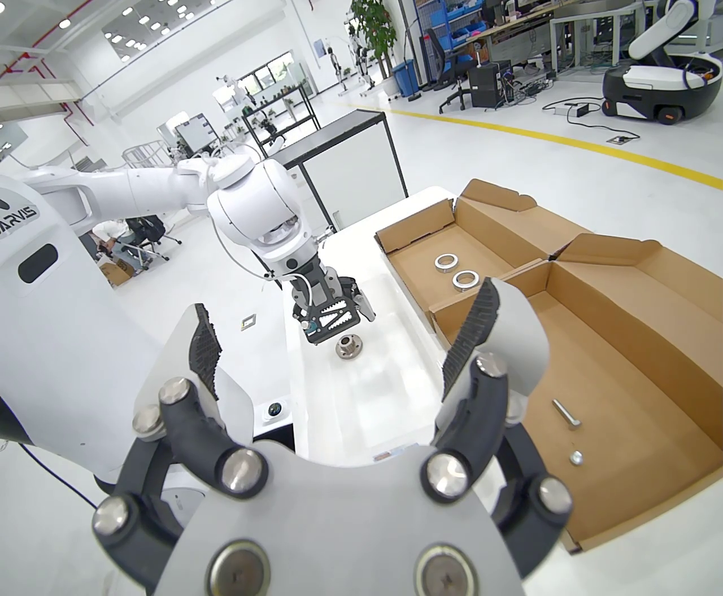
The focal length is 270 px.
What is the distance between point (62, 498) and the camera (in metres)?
1.518

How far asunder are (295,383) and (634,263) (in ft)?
2.250

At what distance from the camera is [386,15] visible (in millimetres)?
4244

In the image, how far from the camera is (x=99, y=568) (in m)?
1.099

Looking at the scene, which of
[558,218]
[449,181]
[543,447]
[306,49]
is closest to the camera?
[543,447]

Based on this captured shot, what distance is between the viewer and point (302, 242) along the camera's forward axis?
35.8 cm

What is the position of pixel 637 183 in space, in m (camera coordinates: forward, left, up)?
(1.413, -1.670, 0.606)

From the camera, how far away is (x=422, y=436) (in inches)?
15.07

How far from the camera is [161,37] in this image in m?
4.621

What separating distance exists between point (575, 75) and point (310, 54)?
4528mm

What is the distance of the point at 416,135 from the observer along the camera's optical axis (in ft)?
11.038

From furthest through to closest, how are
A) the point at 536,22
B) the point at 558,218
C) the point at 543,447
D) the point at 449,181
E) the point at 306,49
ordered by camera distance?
1. the point at 306,49
2. the point at 536,22
3. the point at 449,181
4. the point at 558,218
5. the point at 543,447

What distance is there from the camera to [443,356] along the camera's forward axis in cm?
45.5

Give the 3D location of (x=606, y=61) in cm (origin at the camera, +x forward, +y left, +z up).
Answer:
(261.6, -286.8, 249.7)

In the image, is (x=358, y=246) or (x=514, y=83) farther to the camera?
(x=514, y=83)

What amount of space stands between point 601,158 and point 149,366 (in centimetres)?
258.8

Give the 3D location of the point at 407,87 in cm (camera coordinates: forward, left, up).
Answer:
(461.0, -104.6, 350.7)

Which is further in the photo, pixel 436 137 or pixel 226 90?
pixel 226 90

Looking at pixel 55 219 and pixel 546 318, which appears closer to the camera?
pixel 55 219

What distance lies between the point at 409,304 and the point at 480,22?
508.0 cm

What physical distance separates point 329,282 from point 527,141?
2.718 metres

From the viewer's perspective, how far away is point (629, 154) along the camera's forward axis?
1.586 m

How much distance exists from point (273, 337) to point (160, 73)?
20.175 feet
